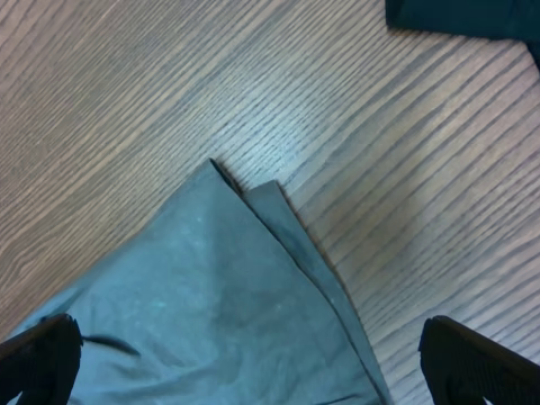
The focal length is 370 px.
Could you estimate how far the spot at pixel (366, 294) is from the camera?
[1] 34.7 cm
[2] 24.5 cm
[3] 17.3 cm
2
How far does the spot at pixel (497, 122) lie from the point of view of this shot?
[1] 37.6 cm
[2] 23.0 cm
2
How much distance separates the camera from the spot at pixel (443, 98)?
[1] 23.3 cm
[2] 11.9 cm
1
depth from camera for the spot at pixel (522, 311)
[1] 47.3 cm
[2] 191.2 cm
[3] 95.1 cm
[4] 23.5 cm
4
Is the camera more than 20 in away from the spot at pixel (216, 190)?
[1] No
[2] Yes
1
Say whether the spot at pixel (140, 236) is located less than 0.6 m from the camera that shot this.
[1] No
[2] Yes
2
